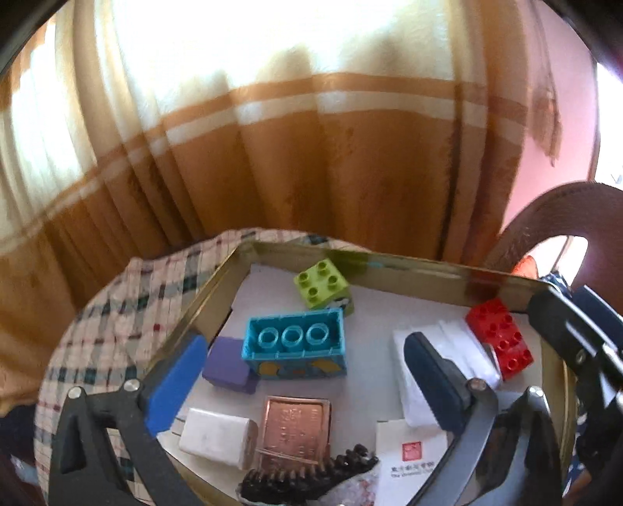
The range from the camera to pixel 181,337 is 0.17m.
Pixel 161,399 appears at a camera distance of 0.06m.
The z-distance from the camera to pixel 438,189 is 0.35m.
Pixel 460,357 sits 0.11m from the camera.
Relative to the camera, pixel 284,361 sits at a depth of 0.14m.
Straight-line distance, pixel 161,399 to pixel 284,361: 0.08m.
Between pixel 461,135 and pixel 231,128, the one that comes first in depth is pixel 461,135.
